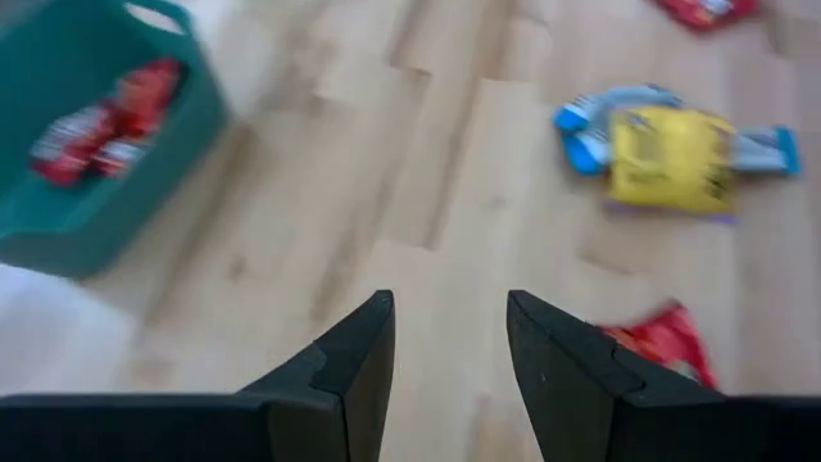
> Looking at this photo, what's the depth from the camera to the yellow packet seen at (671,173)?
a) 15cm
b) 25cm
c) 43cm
b
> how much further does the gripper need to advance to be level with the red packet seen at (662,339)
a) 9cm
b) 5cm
a
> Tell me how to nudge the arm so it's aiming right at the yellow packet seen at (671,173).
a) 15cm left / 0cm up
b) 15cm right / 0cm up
b
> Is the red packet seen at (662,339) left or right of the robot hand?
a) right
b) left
a
